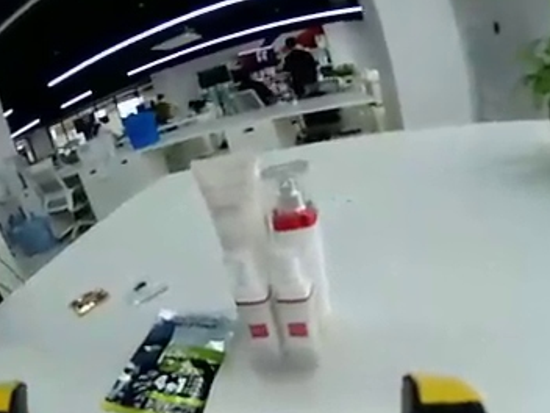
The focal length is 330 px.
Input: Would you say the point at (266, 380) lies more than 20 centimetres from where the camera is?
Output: yes
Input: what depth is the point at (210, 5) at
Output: 407.7 centimetres
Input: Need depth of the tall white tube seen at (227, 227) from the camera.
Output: 28.3 centimetres
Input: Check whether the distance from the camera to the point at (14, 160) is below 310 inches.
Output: yes
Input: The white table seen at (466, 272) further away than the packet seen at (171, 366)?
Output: yes
